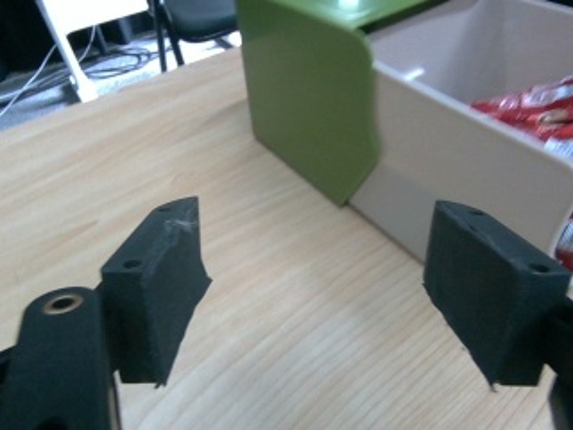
Any idea how far the spot at pixel (13, 153) is from the box wall at (455, 165)? About 0.387 m.
Is the spot at pixel (13, 153) farther from the camera than the green lid at (307, 99)? Yes.
Could you check which is nearer to the camera, the spot at pixel (79, 244) or the box wall at (455, 165)? The box wall at (455, 165).
The spot at pixel (34, 36) is how far from the camera? About 1.731 m.
Could you check which is nearer to the camera, the spot at pixel (43, 352) or the spot at pixel (455, 296)? The spot at pixel (43, 352).
How far back from the lens is the spot at pixel (308, 117)? About 0.264 m.
depth from camera for the spot at pixel (419, 99) About 0.183 m.
How far is the spot at pixel (43, 352) to the green lid at (307, 99)? About 0.227 m.
